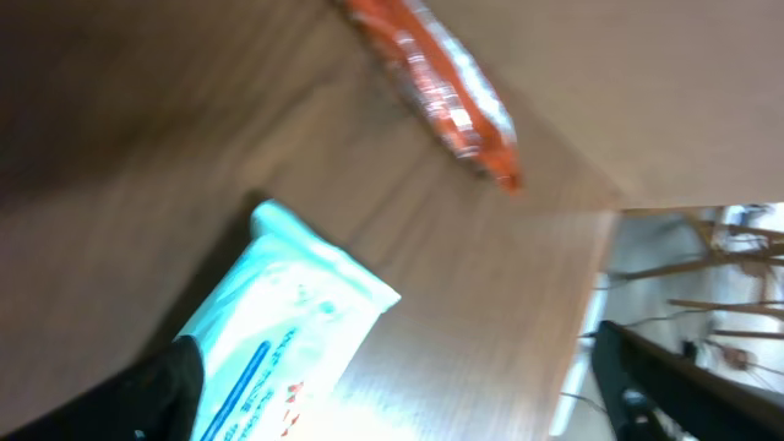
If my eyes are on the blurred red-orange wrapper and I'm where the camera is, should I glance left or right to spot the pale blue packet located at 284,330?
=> Left
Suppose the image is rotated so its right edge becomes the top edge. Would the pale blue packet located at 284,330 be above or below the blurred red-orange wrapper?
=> Below
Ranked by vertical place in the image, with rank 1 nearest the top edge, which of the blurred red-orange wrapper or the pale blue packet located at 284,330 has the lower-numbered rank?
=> The blurred red-orange wrapper
